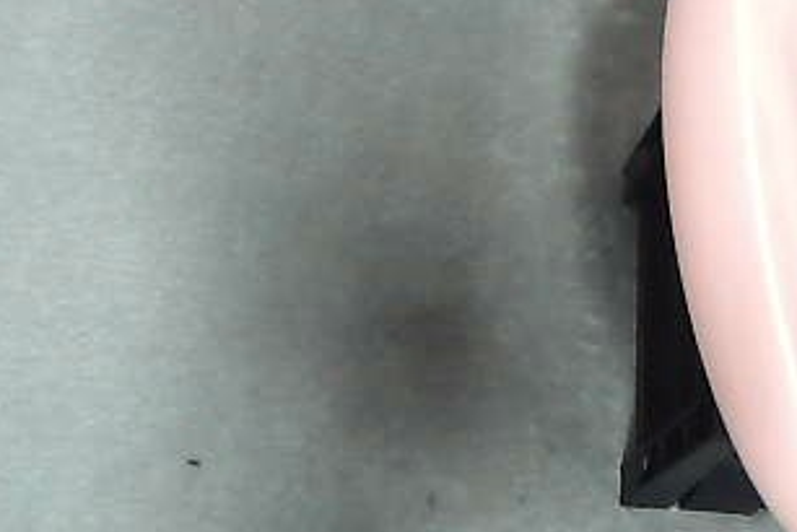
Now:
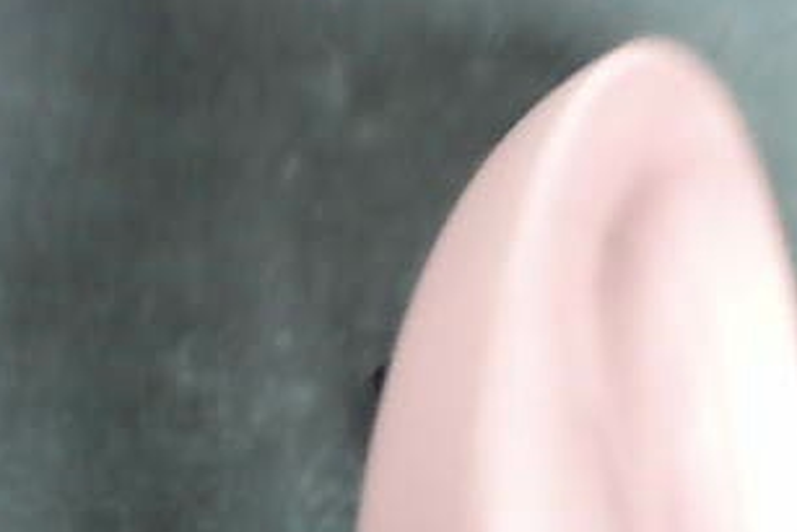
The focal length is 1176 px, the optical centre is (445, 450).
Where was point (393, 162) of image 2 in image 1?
[640, 37]
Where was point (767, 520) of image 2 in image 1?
out of view
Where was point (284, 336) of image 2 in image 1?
[565, 136]
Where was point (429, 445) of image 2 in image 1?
out of view
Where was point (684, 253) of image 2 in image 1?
out of view
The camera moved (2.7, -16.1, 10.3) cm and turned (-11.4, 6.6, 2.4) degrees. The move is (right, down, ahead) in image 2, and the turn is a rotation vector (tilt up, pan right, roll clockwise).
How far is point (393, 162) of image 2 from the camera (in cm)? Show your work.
In image 1: (640, 37)
Lens distortion: small
With the camera's turn undone = (640, 37) rotated by (11.4, -6.6, -2.4) degrees = (491, -248)
Shift in y = -248 - 162 = -410 px
Pixels from centre = -248 - 450 = -698 px
Depth = (focal length * move down - pixels from centre * move ahead) / shift = (1176 * (-16.1) - (-698) * 10.3) / (-410) = (-18933.6 - (-7189.4)) / (-410) = -11744.2 / (-410) = 28.6 cm
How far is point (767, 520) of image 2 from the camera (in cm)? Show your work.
In image 1: out of view, so can't triangulate
Estimated depth: about 26.1 cm
